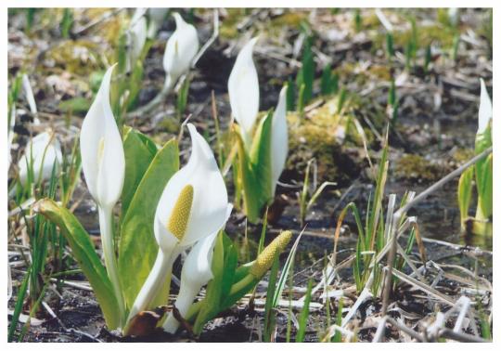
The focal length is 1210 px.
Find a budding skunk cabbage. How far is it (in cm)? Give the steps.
Pixel: (104, 172)
Endpoints: (106, 71), (121, 317)
Size in the image = √((121 - 106)² + (317 - 71)²) = 246 px
True size ≈ 22.7 cm
Depth = focal length · true size / size in the image = 1210 · 22.7 / 246 = 111.7 cm
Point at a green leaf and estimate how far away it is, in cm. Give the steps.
Pixel: (142, 223)
Endpoints: (125, 303), (168, 141)
Size in the image = √((168 - 125)² + (303 - 141)²) = 168 px
True size ≈ 16.0 cm
Depth = focal length · true size / size in the image = 1210 · 16.0 / 168 = 115.2 cm
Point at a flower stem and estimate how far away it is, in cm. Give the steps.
Pixel: (110, 255)
Endpoints: (102, 207), (121, 324)
Size in the image = √((121 - 102)² + (324 - 207)²) = 119 px
True size ≈ 11.3 cm
Depth = focal length · true size / size in the image = 1210 · 11.3 / 119 = 114.9 cm
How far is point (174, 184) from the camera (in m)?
1.083
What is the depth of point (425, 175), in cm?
173.3
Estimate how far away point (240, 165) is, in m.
1.535
